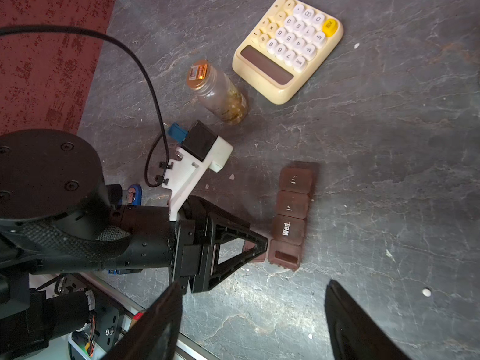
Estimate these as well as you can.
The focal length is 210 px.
Test: the bottle @ (210, 84) width greater than 0.08 m?

No.

Give an estimate of the overall length of the bottle @ (210, 84). Answer in metres. Leave out the unit.

0.099

what is distance of the calculator @ (295, 34) to the camera
Answer in metres. Leave out the unit.

0.294

